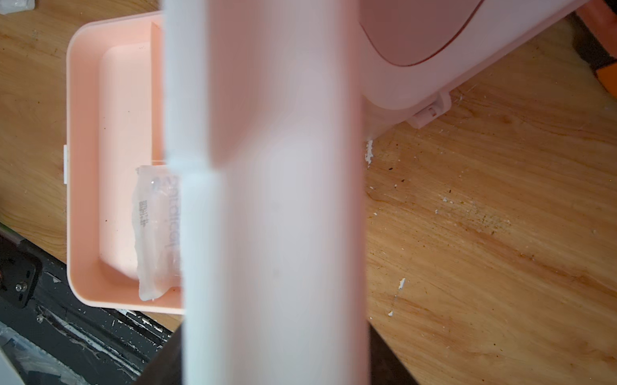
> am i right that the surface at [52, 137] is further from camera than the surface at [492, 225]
yes
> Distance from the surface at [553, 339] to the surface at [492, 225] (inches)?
approximately 4.5 inches
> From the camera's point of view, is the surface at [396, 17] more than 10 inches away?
no
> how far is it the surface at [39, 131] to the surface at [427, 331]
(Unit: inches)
approximately 22.6 inches
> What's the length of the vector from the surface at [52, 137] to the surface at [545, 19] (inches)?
approximately 21.2 inches
